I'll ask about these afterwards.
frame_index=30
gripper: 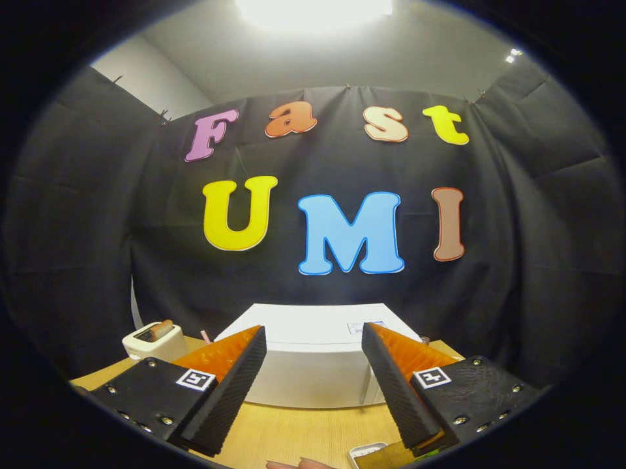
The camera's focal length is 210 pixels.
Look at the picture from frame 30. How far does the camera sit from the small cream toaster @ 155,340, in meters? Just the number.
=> 0.378
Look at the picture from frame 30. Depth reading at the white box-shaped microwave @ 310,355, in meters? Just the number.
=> 0.314
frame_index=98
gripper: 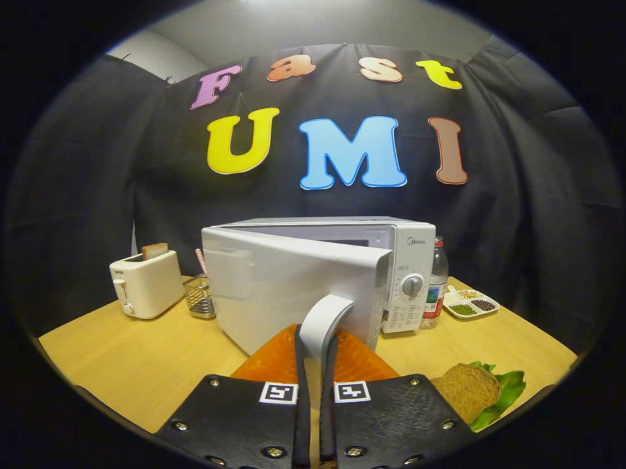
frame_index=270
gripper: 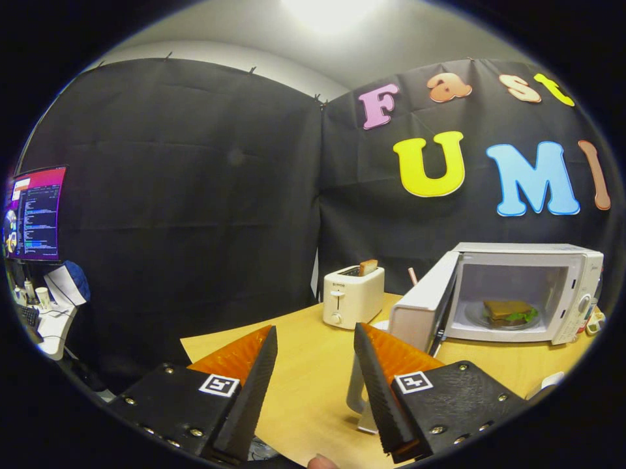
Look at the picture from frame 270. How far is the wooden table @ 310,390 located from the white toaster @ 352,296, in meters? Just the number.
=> 0.273
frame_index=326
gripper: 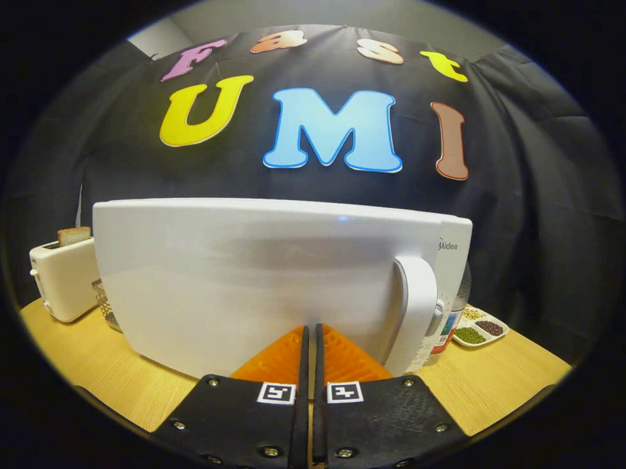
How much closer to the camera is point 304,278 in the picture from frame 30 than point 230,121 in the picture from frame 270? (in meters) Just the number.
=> 0.113
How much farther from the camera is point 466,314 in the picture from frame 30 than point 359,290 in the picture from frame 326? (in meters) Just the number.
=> 0.471
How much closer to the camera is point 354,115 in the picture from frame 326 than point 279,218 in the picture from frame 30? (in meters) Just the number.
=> 0.249
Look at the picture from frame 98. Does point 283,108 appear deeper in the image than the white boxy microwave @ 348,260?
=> Yes
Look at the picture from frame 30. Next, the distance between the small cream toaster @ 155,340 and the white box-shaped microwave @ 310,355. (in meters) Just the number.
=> 0.428
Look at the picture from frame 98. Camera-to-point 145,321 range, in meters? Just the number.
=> 0.372
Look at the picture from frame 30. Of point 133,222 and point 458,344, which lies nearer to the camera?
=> point 458,344
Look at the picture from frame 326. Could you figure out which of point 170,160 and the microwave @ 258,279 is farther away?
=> point 170,160
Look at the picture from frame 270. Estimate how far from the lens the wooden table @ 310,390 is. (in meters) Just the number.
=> 0.269
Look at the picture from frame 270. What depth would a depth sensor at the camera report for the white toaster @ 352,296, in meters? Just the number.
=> 0.483
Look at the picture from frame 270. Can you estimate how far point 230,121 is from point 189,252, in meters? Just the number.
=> 0.684
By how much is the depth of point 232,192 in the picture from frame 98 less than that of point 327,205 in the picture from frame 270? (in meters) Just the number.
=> 0.369
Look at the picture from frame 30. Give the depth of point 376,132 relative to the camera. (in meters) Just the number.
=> 0.739
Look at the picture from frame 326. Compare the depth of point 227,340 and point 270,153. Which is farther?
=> point 270,153
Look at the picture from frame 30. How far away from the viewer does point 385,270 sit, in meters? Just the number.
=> 0.643
